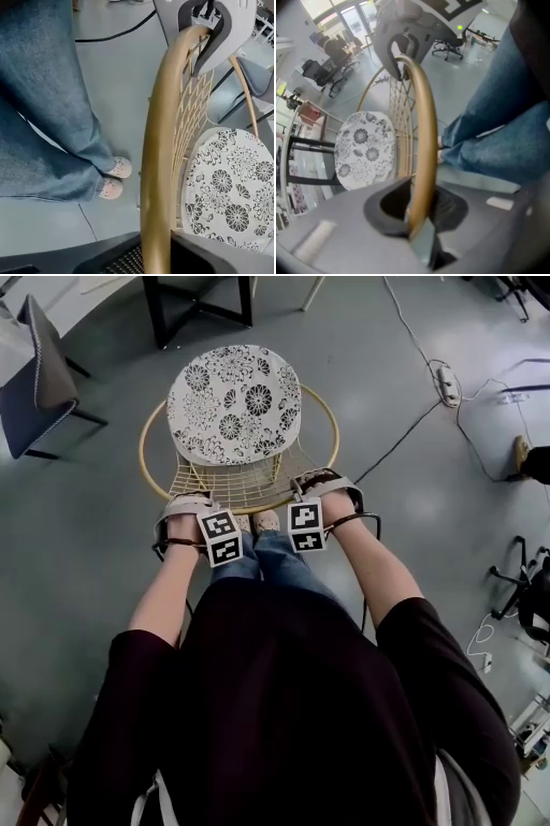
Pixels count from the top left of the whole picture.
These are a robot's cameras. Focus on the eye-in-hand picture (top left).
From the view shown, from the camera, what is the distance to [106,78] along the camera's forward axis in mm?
1116

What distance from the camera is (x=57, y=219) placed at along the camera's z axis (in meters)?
0.69

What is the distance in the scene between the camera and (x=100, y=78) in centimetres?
111.3

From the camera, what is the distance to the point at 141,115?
0.99 meters

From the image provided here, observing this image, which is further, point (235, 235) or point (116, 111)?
point (116, 111)

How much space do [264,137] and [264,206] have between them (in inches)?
40.94

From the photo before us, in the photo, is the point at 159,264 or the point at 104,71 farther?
the point at 104,71

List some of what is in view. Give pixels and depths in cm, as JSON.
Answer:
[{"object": "cushion", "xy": [232, 190], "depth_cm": 30.8}]

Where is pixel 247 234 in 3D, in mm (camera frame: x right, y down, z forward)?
(332, 283, 234)

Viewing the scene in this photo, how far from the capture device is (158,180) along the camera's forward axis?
65mm

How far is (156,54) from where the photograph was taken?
1.31m

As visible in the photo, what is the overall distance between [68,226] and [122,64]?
135.9cm

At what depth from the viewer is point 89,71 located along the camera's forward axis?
1.14m

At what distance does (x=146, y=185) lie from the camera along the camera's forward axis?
0.218ft

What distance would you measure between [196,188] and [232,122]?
0.98 meters

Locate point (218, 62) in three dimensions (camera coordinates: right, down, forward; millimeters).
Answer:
(89, -90, 127)

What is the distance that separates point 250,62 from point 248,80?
0.653 ft

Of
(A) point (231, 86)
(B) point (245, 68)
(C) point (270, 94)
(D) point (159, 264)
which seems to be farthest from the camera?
(A) point (231, 86)
